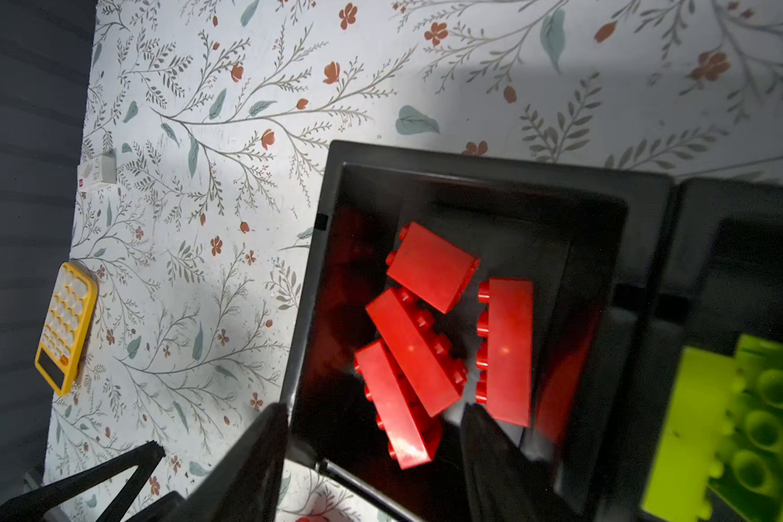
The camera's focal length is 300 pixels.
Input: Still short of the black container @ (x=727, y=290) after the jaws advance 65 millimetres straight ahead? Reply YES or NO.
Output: NO.
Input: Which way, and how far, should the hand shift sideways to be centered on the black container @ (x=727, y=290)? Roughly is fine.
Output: Right: 155 millimetres.
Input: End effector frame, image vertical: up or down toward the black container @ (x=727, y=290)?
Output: Up.
